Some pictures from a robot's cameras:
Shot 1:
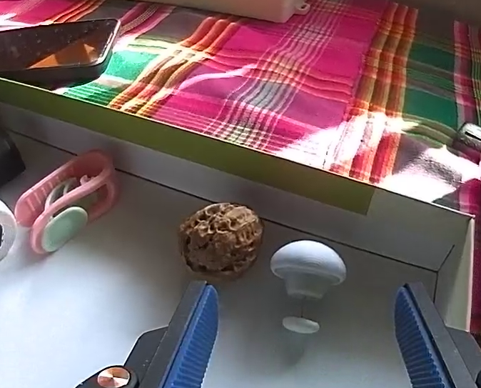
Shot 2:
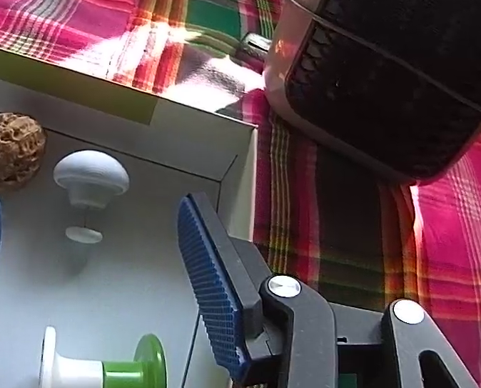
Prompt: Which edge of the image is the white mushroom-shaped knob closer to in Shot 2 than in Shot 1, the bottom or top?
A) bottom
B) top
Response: B)

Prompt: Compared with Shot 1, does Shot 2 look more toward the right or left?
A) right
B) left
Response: A)

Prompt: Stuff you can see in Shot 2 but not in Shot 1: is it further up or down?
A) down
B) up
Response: A)

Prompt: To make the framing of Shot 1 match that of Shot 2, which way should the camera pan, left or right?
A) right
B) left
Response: A)

